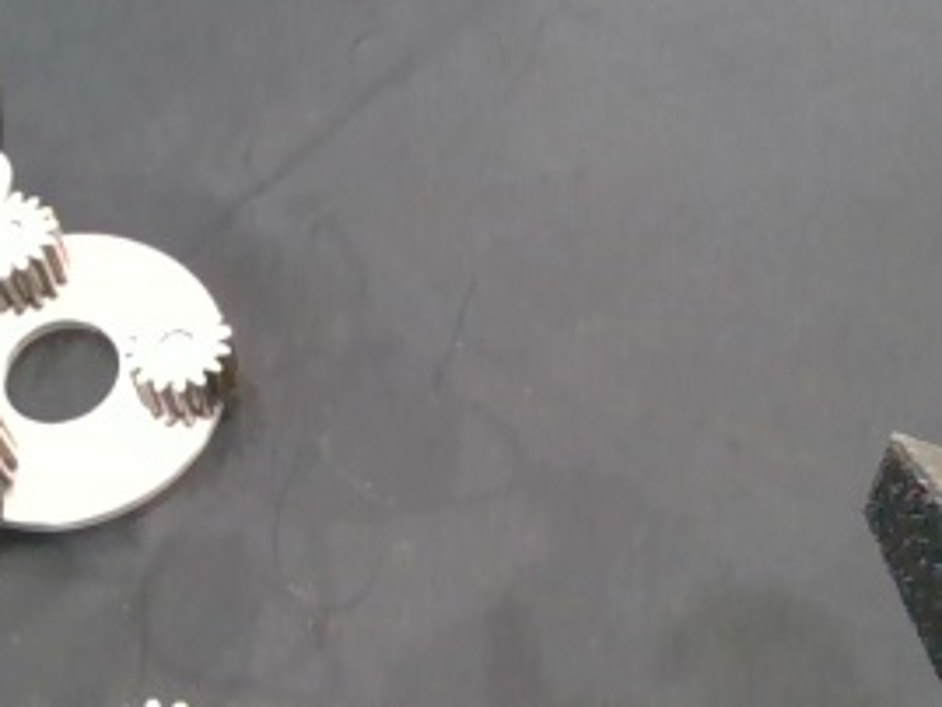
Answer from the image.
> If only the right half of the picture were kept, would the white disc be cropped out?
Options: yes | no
yes
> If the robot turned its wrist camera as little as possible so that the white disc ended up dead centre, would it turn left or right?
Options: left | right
left
